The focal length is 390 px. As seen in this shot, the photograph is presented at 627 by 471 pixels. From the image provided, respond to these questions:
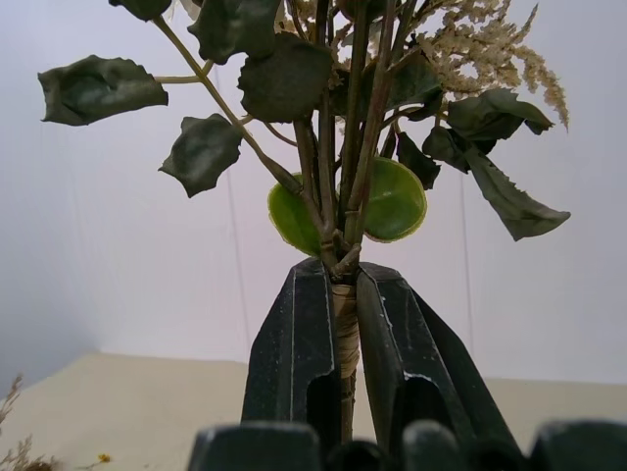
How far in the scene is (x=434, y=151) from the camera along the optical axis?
12.7 cm

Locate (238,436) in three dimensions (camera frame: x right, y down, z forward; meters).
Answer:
(-0.009, 0.024, 0.046)

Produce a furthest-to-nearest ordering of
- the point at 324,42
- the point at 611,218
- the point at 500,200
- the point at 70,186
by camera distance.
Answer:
1. the point at 70,186
2. the point at 611,218
3. the point at 500,200
4. the point at 324,42

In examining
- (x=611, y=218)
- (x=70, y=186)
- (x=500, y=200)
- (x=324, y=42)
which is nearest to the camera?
(x=324, y=42)

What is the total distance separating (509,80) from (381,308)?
78 mm

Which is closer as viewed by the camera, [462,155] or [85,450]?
[462,155]

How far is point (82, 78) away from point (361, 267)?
8.5 centimetres

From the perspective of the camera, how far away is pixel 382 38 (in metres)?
0.093

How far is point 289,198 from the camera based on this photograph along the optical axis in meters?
0.111

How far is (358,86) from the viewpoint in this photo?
0.314 ft

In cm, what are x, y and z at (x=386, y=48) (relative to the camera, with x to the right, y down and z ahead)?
(1.8, -4.5, 9.3)

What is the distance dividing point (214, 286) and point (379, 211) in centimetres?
67.3

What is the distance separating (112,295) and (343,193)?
870 mm

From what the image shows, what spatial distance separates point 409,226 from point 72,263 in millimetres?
943

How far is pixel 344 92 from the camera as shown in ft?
0.323

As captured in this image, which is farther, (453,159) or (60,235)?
(60,235)

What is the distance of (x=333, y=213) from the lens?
103 millimetres

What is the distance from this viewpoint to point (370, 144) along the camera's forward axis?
9.9 cm

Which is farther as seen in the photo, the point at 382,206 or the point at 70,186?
the point at 70,186

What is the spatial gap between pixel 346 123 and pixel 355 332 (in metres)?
0.054

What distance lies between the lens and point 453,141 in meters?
0.119

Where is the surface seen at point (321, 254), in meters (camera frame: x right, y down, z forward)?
(0.003, 0.006, 0.106)

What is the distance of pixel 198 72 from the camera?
132 millimetres
